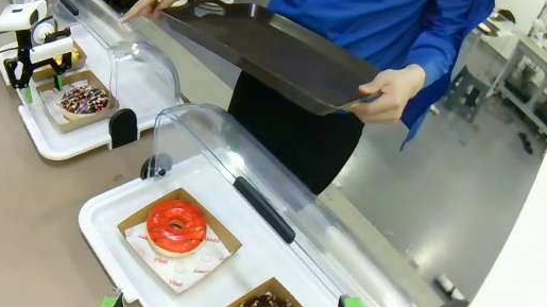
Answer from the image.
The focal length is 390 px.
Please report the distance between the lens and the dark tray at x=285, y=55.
approximately 63.9 centimeters
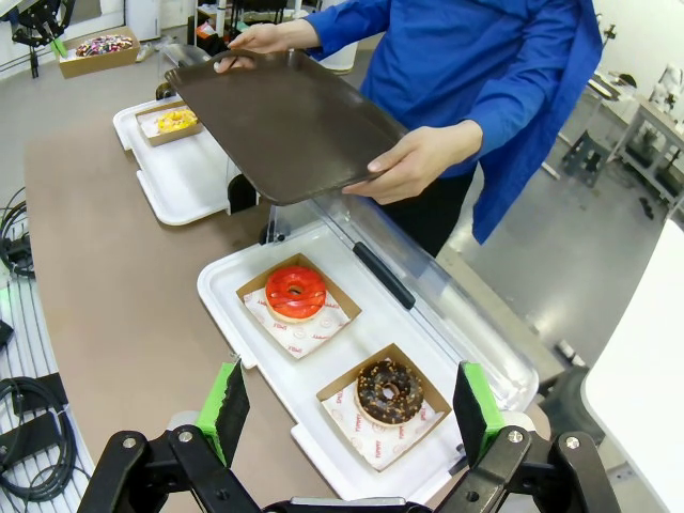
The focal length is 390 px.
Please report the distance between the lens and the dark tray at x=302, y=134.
approximately 54.1 centimeters
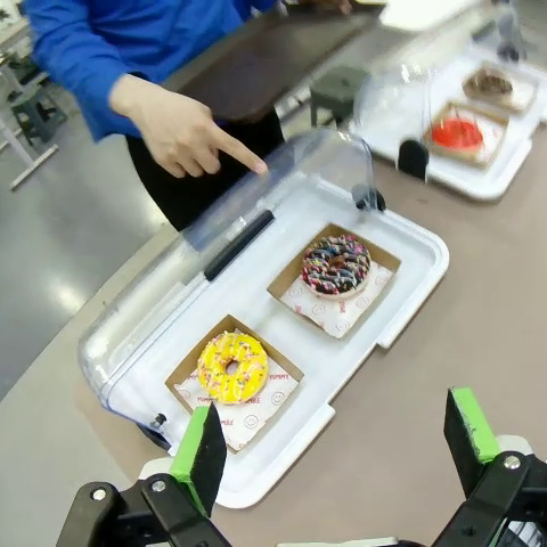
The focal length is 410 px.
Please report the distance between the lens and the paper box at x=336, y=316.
approximately 55.6 centimeters
